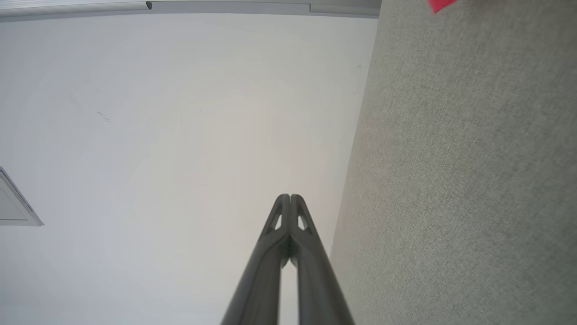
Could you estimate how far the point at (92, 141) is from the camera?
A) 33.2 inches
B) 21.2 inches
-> B
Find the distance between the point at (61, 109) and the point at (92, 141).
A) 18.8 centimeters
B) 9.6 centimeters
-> B
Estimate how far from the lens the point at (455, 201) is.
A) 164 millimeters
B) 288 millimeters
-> A
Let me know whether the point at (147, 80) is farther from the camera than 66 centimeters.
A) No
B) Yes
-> A
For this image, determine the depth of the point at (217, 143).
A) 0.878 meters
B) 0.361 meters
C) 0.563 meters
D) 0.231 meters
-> C
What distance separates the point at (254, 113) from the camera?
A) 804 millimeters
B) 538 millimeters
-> B
